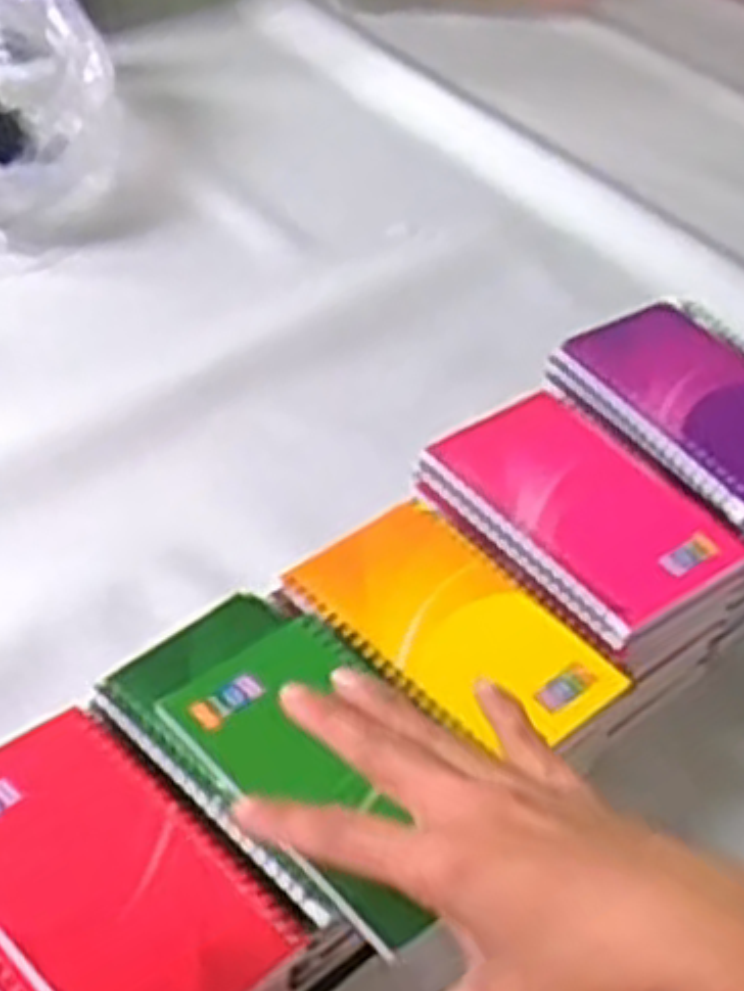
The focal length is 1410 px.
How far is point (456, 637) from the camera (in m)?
0.595
